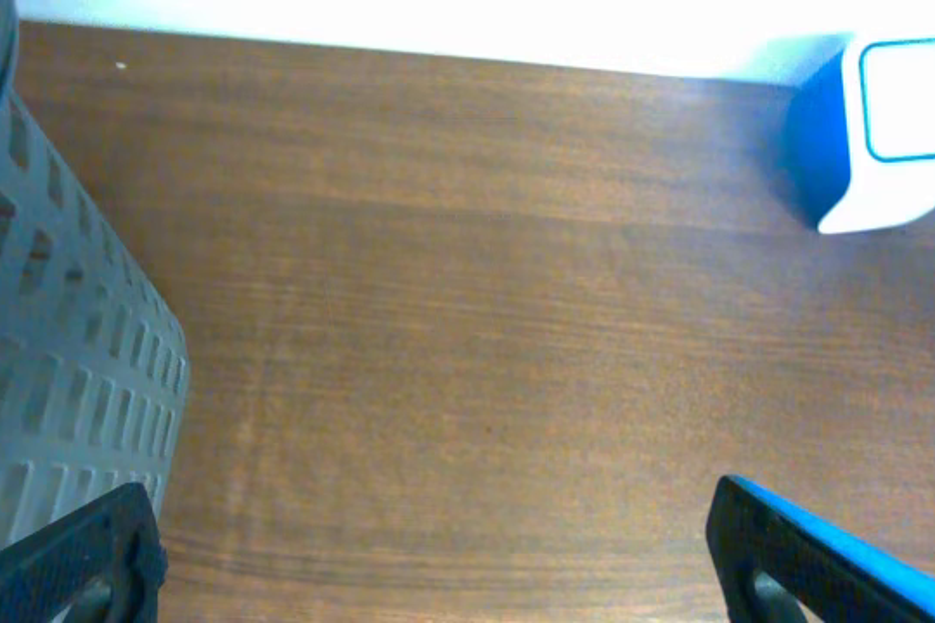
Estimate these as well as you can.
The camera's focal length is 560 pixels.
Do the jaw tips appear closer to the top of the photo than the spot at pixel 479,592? Yes.
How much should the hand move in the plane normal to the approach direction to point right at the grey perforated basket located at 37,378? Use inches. Left by 5.5 inches, down by 1.3 inches.
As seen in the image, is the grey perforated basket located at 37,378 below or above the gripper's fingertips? Above.
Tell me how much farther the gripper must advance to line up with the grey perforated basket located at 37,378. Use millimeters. 93 millimeters.
